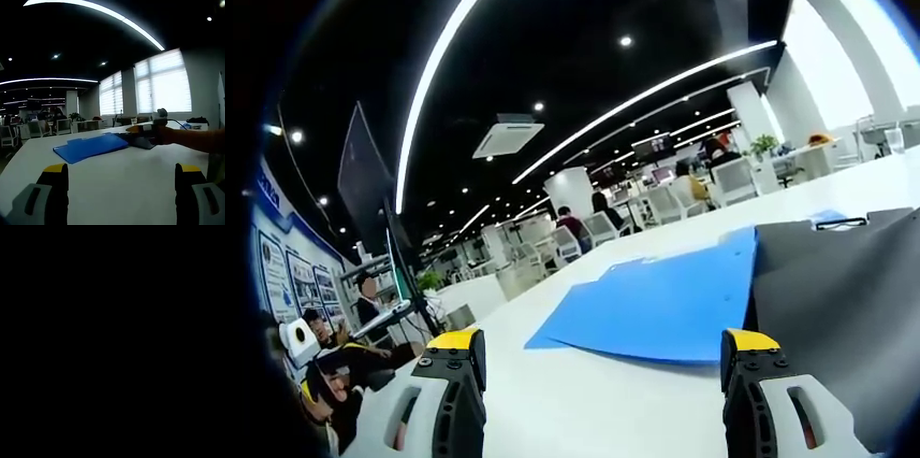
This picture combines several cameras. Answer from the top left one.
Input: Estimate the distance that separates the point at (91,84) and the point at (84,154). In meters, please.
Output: My estimate is 6.642 meters.
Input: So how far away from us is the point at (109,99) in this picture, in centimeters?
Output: Around 503.3 centimeters.
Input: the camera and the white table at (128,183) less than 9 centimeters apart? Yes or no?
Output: No
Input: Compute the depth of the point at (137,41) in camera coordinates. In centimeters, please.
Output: About 243.0 centimeters.
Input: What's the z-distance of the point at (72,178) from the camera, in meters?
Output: Looks like 0.251 meters.
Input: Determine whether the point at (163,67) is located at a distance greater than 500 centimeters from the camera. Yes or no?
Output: No
